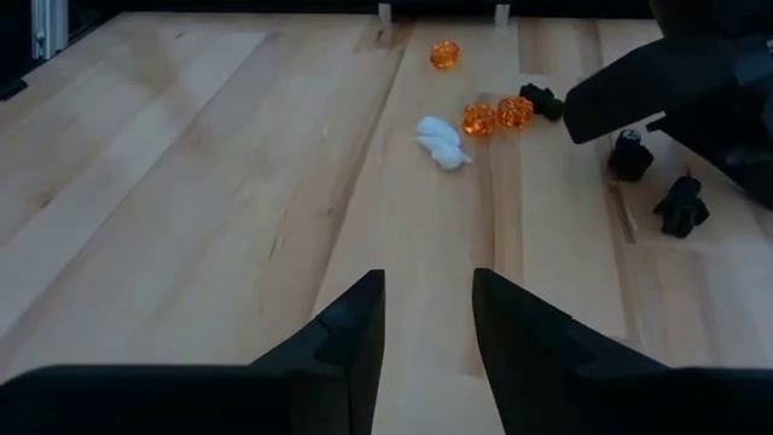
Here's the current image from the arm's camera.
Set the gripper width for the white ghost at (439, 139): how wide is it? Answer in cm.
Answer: 2.0 centimetres
